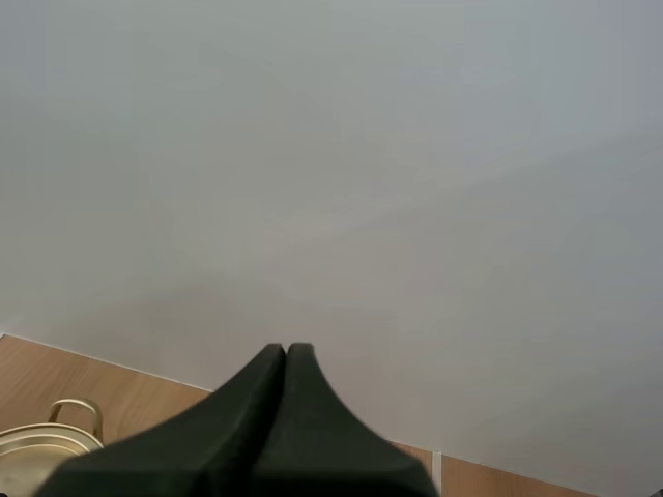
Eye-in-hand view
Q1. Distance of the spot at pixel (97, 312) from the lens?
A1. 483 millimeters

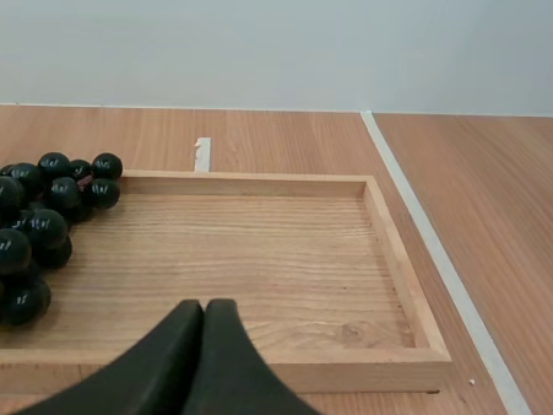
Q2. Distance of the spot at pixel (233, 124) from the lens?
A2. 455 millimeters

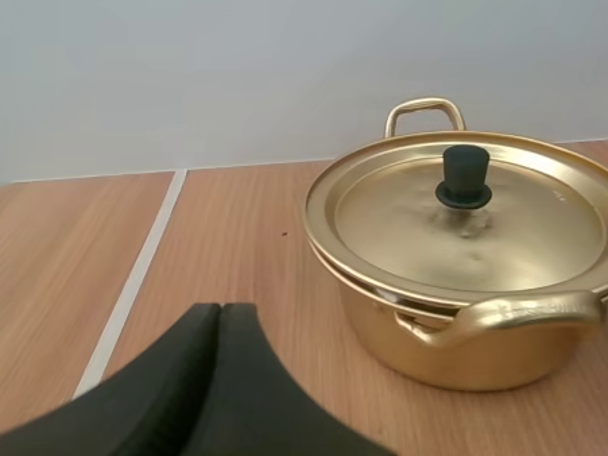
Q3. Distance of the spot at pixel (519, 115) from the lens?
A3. 468 millimeters

